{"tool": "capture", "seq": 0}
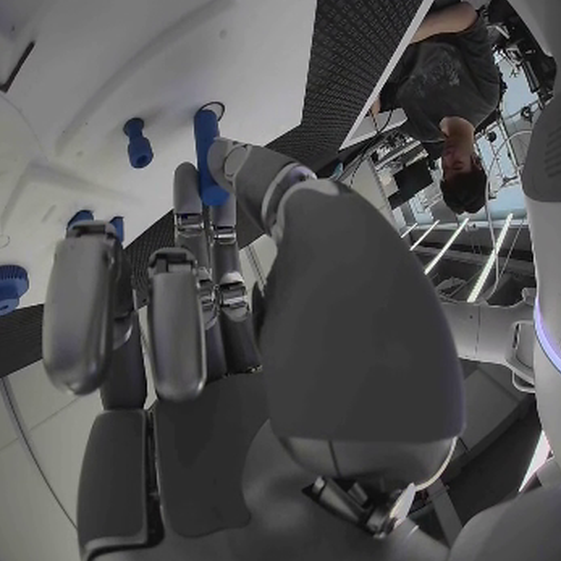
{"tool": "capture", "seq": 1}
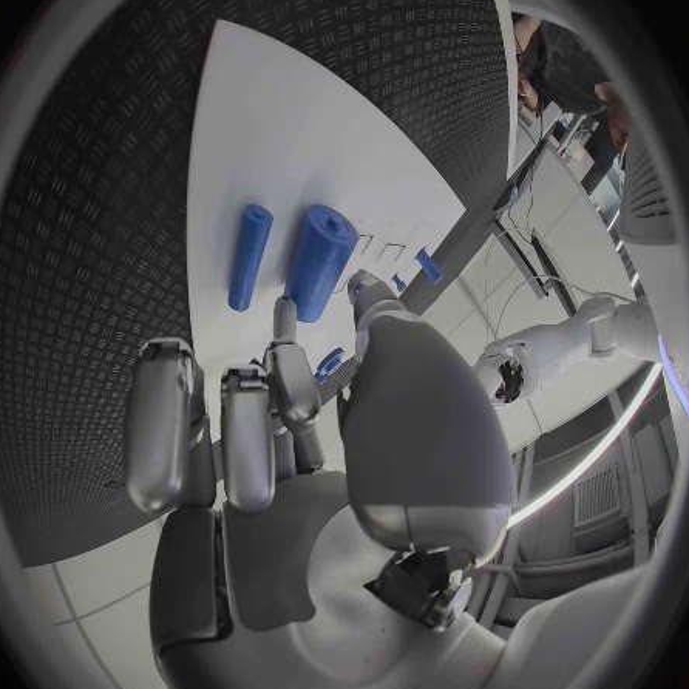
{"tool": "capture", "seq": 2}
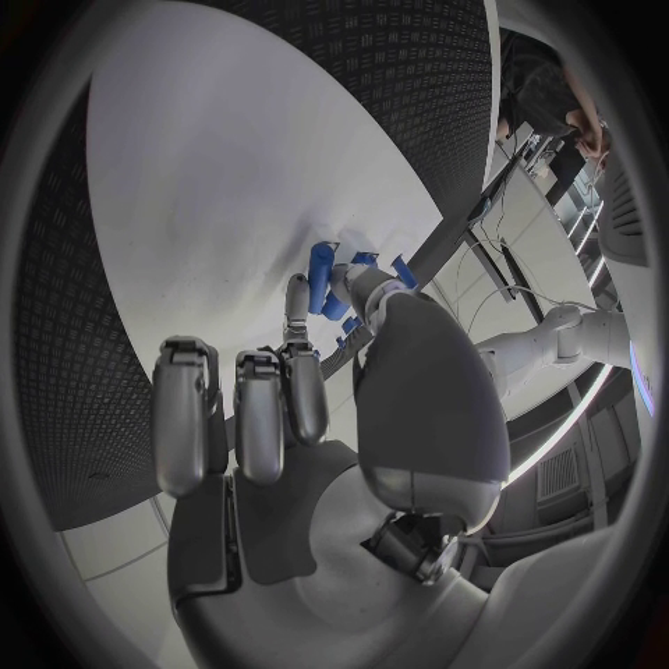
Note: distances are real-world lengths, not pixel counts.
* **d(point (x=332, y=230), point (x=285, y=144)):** 7.1 cm
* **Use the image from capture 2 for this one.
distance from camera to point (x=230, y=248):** 8.7 cm
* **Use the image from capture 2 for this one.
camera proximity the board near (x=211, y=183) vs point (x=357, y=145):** the board near (x=211, y=183)
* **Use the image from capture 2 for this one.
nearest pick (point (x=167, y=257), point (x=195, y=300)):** point (x=167, y=257)
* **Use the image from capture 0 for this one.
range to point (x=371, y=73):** 19.9 cm
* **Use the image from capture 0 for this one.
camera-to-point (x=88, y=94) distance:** 5.8 cm
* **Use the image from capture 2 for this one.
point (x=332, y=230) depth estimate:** 13.2 cm
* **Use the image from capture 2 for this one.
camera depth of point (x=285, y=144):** 6.5 cm
